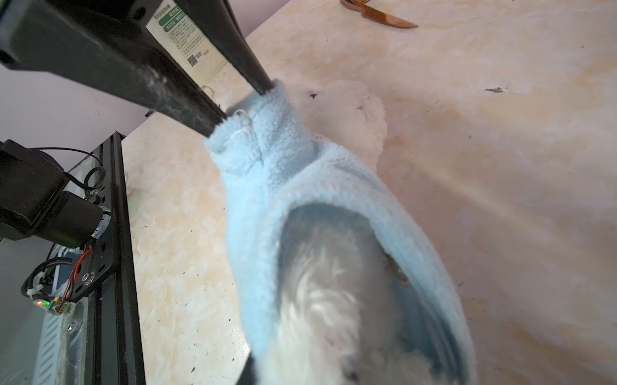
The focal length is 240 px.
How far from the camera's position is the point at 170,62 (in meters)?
0.10

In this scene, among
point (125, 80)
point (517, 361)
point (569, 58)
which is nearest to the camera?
point (125, 80)

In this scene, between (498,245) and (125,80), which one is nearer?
(125,80)

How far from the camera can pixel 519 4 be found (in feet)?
0.92

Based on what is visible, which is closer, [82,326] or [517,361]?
[517,361]

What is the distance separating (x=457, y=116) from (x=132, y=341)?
1.258 ft

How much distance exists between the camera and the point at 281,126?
0.10 metres

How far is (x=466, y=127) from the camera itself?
0.23 metres

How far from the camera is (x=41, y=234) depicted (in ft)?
0.92

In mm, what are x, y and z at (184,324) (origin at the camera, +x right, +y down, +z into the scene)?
(-119, 118, 228)

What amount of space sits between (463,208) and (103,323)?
0.38 m

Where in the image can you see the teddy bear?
(327, 302)

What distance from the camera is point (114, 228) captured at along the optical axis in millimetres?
335

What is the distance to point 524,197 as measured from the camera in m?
0.18

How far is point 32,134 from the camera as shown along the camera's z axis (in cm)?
47.7

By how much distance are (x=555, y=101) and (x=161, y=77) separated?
293mm

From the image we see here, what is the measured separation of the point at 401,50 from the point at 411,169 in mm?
185

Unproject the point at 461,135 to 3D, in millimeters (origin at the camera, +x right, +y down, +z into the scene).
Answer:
(139, -50, 224)
